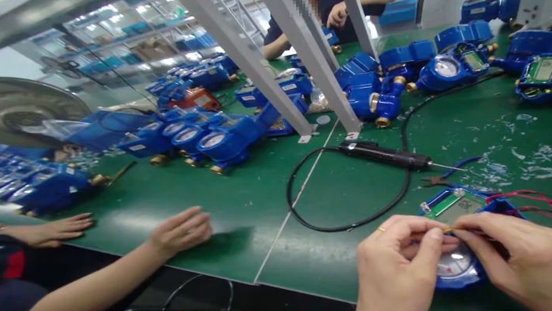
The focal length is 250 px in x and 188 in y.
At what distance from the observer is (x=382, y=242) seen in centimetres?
18.2

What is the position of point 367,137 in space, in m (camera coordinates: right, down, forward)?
(0.203, -0.057, 0.527)

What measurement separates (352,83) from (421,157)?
1.099 feet

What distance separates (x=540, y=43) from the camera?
1.189ft

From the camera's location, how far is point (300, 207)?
18.73 inches

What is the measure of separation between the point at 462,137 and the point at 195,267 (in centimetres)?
58.6

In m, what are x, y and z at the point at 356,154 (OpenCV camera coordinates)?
(0.162, -0.004, 0.483)

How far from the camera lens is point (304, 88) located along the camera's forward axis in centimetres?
72.9

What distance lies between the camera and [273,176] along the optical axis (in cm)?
58.6

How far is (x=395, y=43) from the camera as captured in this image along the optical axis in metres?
1.24

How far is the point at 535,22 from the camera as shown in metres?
0.32

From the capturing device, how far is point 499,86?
46.6cm

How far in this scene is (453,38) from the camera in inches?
20.41

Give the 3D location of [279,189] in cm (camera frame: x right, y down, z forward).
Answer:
(1.2, 9.3, 54.4)

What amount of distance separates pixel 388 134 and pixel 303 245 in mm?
339

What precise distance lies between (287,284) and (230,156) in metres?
0.39

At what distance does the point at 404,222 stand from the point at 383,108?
1.301ft
